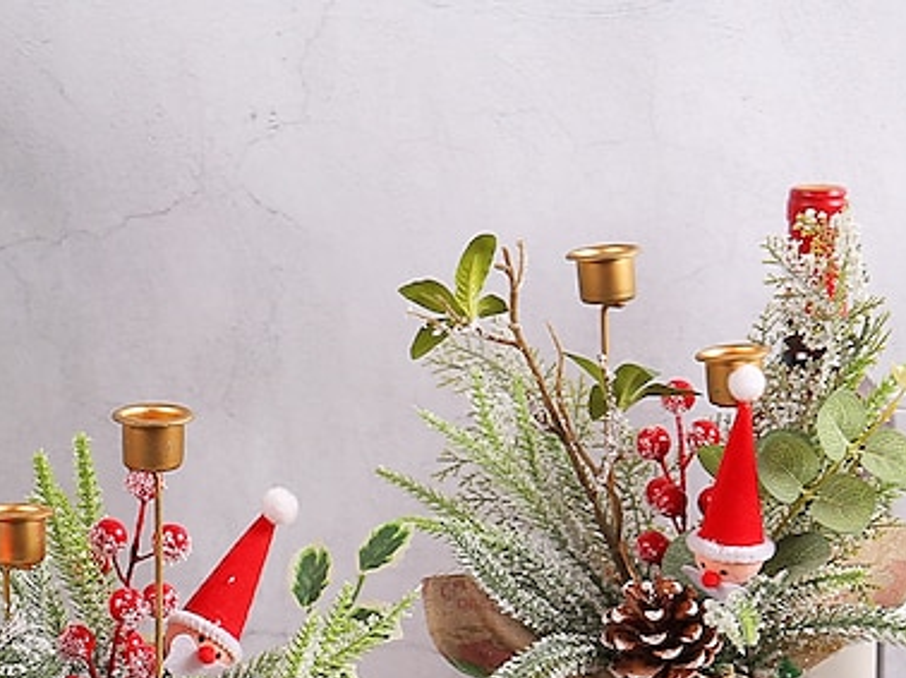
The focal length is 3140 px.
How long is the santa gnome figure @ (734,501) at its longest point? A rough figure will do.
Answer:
0.1 meters
